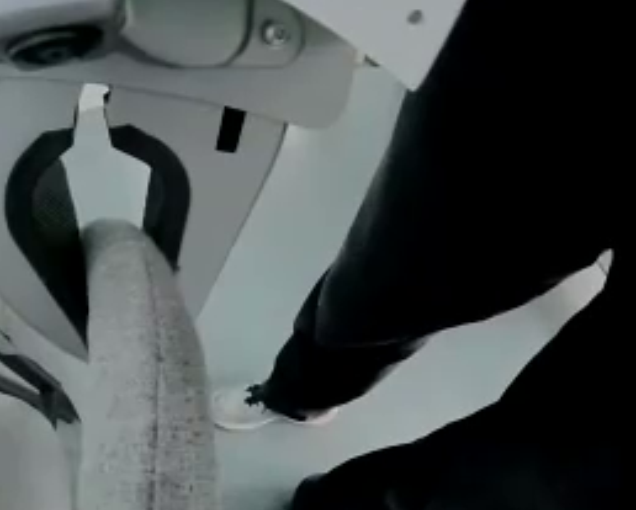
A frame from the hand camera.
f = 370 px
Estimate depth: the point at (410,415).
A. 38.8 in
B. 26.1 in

A. 38.8 in

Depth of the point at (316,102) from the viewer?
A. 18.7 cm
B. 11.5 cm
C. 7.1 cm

B. 11.5 cm

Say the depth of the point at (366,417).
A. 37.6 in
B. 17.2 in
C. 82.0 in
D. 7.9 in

A. 37.6 in

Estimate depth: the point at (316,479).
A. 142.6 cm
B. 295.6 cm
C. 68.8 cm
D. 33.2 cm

C. 68.8 cm

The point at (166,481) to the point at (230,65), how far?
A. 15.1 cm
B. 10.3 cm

B. 10.3 cm

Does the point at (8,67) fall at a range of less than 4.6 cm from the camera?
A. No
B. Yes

A. No

